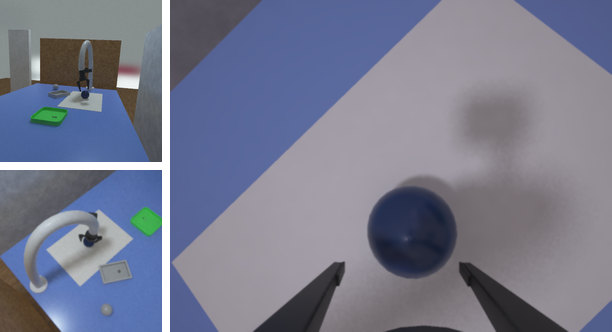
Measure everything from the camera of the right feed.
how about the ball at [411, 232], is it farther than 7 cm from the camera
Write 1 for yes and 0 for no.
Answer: 1
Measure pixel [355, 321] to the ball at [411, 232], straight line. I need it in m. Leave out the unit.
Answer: 0.123
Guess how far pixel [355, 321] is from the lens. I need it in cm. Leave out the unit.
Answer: 20.2
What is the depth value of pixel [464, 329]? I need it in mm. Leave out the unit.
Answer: 191
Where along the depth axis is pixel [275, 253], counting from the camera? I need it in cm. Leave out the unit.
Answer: 21.7
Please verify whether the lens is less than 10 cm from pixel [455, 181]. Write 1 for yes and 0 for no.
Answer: 0
